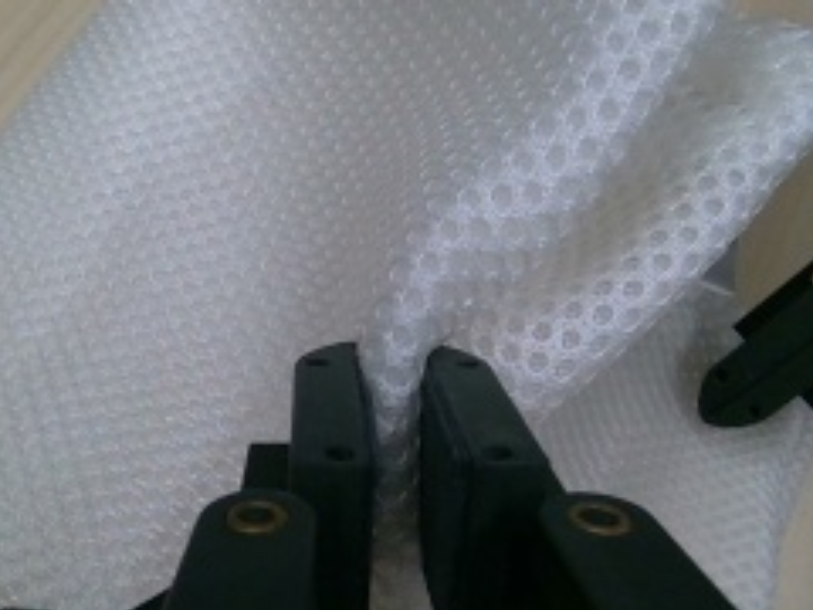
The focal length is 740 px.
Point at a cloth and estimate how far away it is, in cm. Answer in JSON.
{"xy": [293, 177], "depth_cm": 17.0}
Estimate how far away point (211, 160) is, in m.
0.179
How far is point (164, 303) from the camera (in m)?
0.175
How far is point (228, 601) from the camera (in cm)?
6.3
